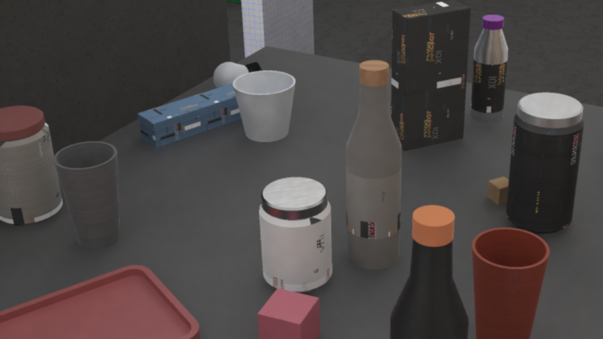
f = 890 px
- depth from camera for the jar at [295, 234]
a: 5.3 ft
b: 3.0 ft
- b: 3.0 ft
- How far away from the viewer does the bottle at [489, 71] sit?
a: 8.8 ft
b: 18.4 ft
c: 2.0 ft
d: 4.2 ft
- d: 4.2 ft
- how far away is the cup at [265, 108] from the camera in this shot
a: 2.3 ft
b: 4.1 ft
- b: 4.1 ft
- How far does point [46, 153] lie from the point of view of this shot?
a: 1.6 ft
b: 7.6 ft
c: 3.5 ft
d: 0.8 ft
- c: 3.5 ft
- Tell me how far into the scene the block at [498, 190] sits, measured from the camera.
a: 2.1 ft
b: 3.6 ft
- b: 3.6 ft
